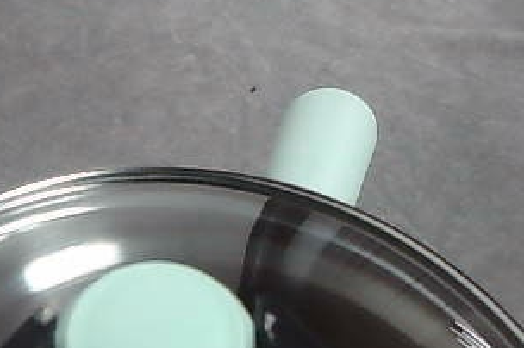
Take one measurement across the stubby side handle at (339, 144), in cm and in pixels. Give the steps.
Physical size ≈ 3.1 cm
Endpoints: (281, 125), (373, 155)
Apparent size = sqrt((373 - 281)^2 + (155 - 125)^2) = 97 px
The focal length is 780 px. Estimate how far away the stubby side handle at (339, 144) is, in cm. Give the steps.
Distance = focal length * physical size / apparent size = 780 * 3.1 / 97 = 24.9 cm
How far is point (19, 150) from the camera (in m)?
0.43
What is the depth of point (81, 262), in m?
0.19
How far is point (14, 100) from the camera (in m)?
0.46
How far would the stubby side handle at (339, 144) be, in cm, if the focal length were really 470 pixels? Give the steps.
Distance = focal length * physical size / apparent size = 470 * 3.1 / 97 = 15.0 cm
